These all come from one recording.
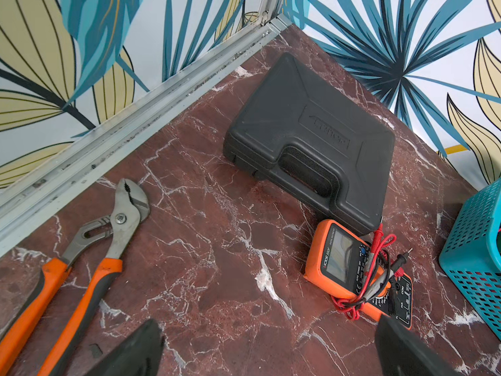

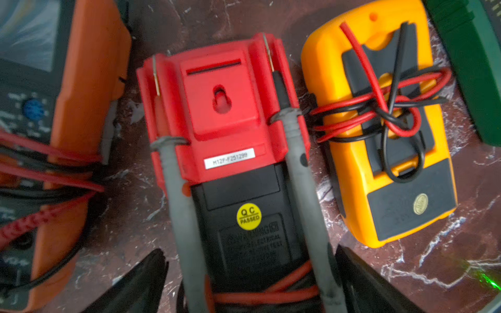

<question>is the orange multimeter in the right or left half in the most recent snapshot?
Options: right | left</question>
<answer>right</answer>
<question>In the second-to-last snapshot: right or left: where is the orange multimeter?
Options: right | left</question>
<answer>right</answer>
